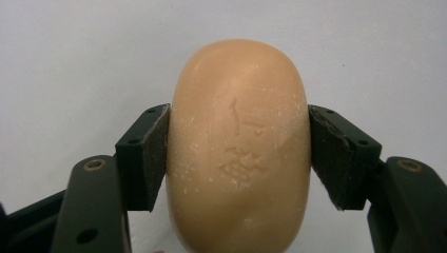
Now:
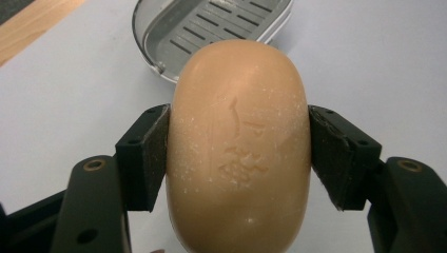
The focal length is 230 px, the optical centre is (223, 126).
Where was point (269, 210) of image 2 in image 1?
moved
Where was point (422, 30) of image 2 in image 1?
out of view
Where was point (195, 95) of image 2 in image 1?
moved
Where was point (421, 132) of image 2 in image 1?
out of view
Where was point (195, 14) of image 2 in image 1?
out of view
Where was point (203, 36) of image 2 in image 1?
out of view
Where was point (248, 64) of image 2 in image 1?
moved
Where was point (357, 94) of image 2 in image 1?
out of view
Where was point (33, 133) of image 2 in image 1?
out of view
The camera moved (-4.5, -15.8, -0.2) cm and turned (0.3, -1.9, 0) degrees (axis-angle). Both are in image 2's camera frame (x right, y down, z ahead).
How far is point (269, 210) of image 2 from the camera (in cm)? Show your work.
In image 1: it moved, so can't triangulate
Depth by eye ≈ 7.6 cm
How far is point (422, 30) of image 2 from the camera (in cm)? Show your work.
In image 1: out of view, so can't triangulate
Depth by eye ≈ 22.3 cm
